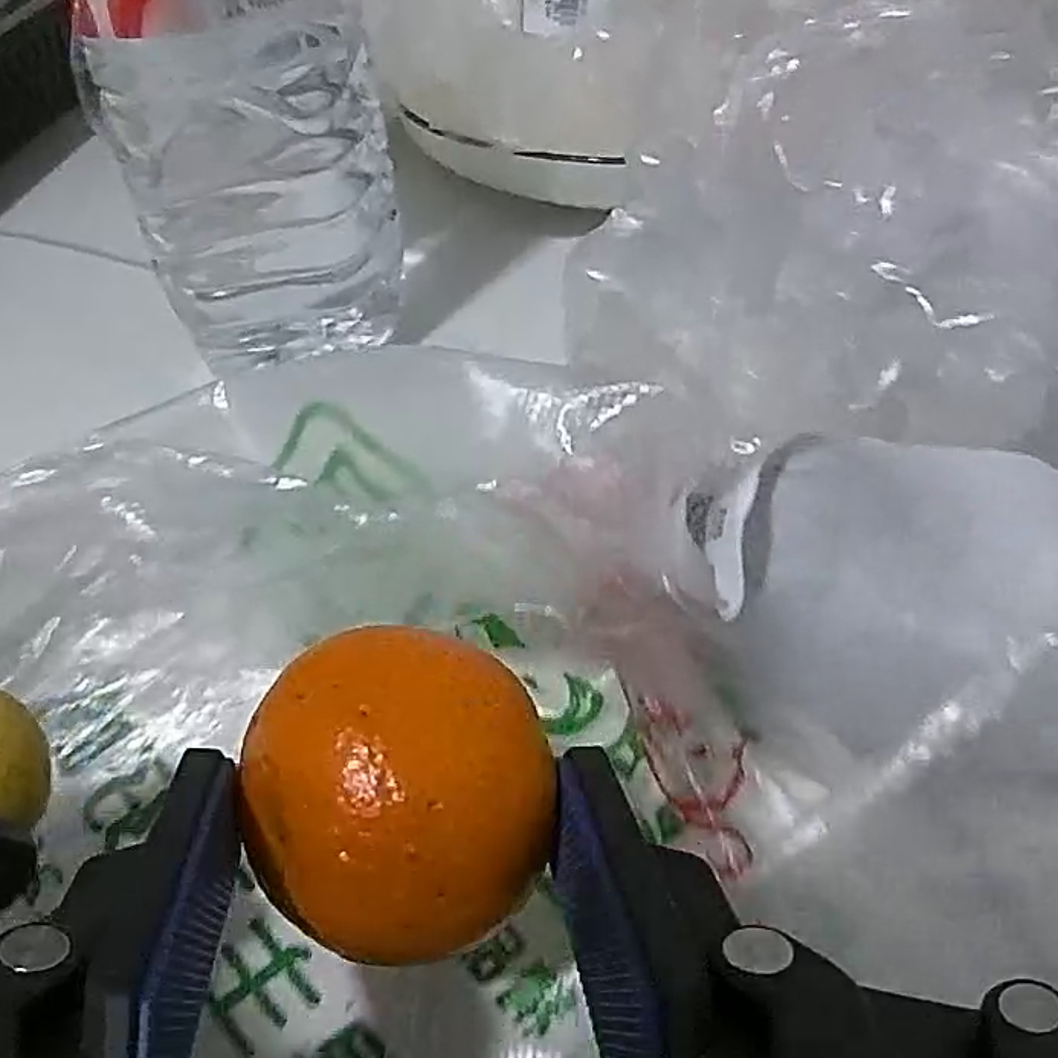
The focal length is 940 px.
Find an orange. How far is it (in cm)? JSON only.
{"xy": [400, 776], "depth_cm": 10.4}
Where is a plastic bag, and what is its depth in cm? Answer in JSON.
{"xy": [968, 183], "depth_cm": 10.8}
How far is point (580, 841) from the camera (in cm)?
10.1
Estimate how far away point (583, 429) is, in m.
0.148
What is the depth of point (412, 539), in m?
0.177
